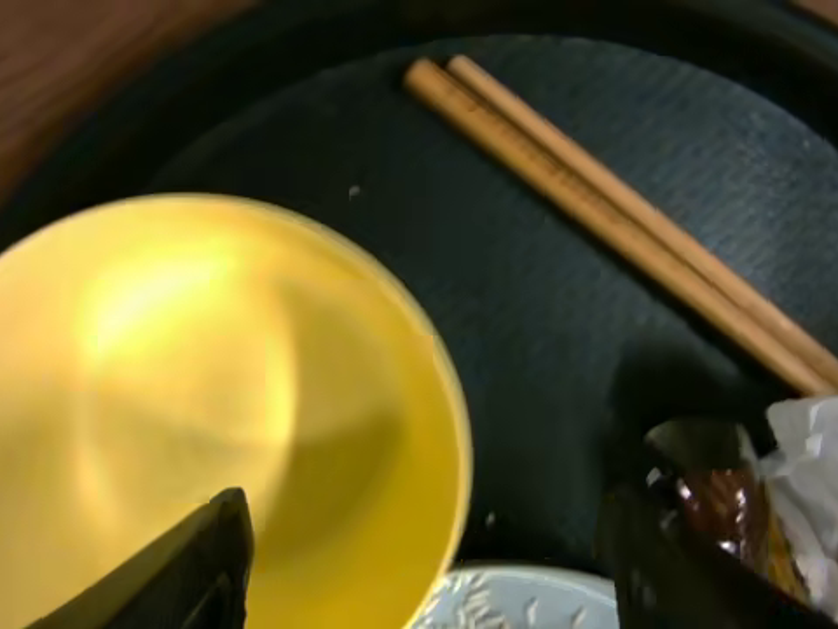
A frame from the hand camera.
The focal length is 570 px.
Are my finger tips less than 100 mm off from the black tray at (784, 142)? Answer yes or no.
no

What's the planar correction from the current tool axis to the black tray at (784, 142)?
right: 111 mm and up: 44 mm

